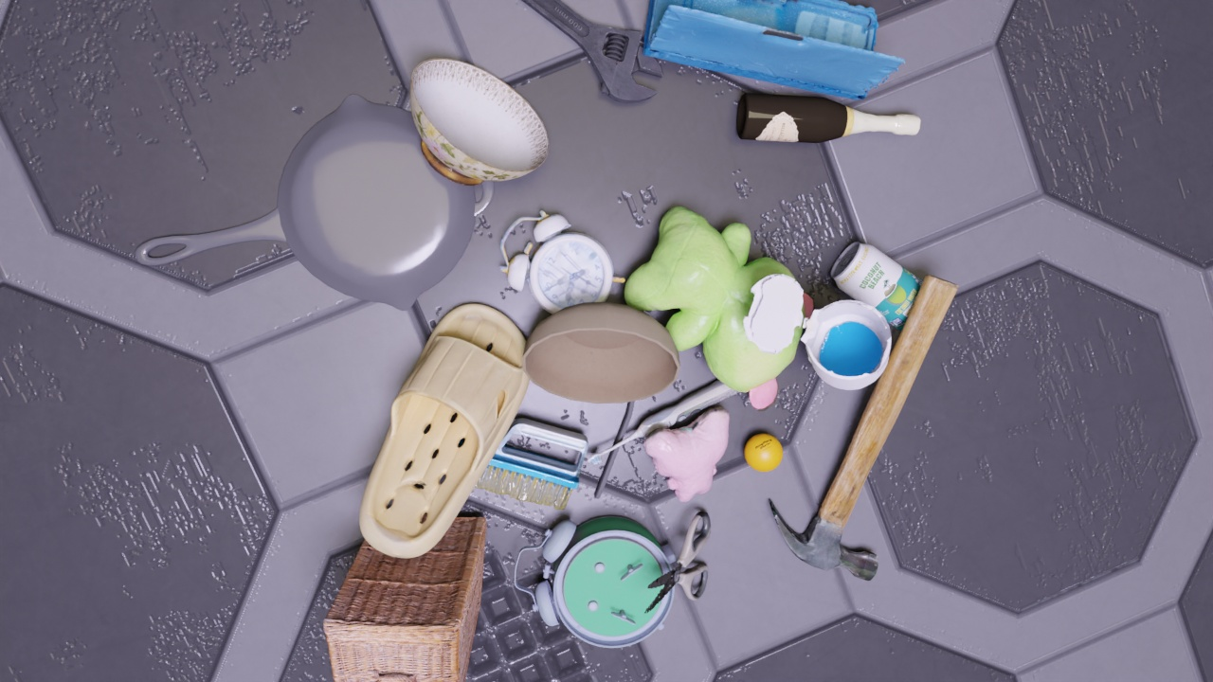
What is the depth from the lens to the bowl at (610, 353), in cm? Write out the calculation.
Opposite edges: (523, 354), (679, 354)
Physical size across the line of sight: about 15.2 cm
Size in pixels = 679 - 523 = 156 px
Focal length: about 870 px
Distance = focal length * physical size / size in pixels = 870 * 15.2 / 156 = 84.8 cm
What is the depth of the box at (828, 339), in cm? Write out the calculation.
Opposite edges: (748, 311), (888, 360)
Physical size across the line of sight: about 13.9 cm
Size in pixels = sqrt((888 - 748)^2 + (360 - 311)^2) = 148 px
Distance = focal length * physical size / size in pixels = 870 * 13.9 / 148 = 81.7 cm
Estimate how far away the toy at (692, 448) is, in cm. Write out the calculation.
Opposite edges: (648, 455), (728, 414)
Physical size across the line of sight: about 9.4 cm
Size in pixels = sqrt((728 - 648)^2 + (455 - 414)^2) = 90 px
Distance = focal length * physical size / size in pixels = 870 * 9.4 / 90 = 90.9 cm
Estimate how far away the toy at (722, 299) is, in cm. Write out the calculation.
Opposite edges: (658, 227), (797, 350)
Physical size across the line of sight: about 18.5 cm
Size in pixels = sqrt((797 - 658)^2 + (350 - 227)^2) = 186 px
Distance = focal length * physical size / size in pixels = 870 * 18.5 / 186 = 86.5 cm
